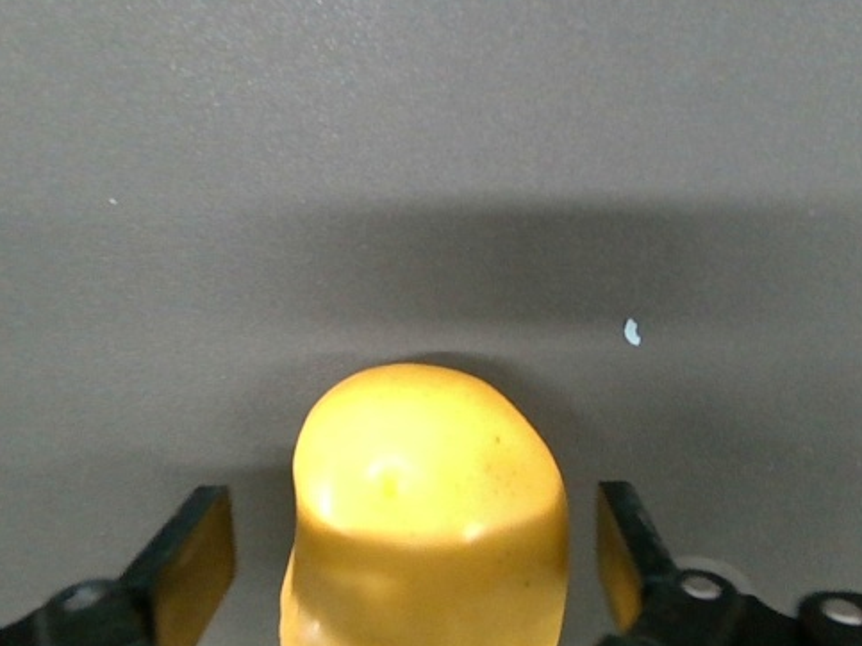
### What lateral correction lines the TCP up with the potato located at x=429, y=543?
0.4 cm right

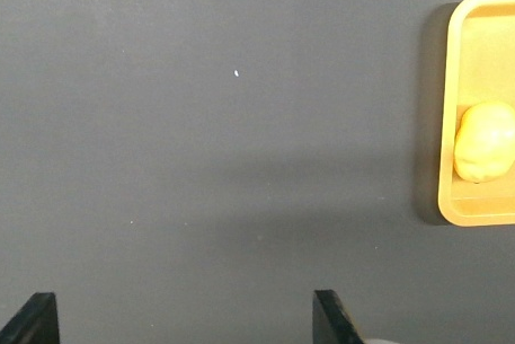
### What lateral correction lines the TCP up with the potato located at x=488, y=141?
30.4 cm right

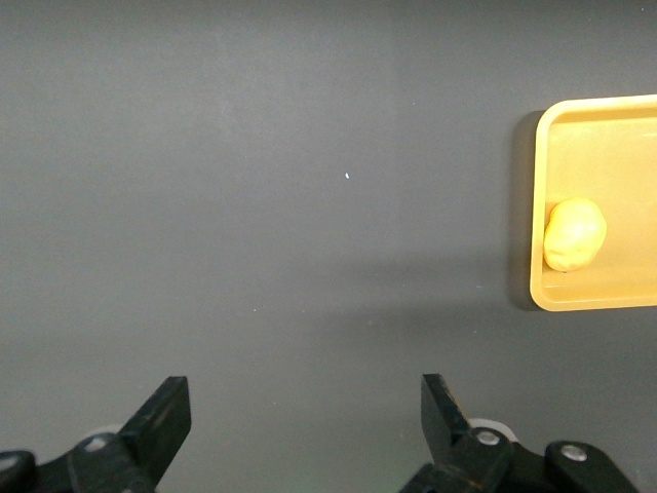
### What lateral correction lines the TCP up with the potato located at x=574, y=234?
30.0 cm right

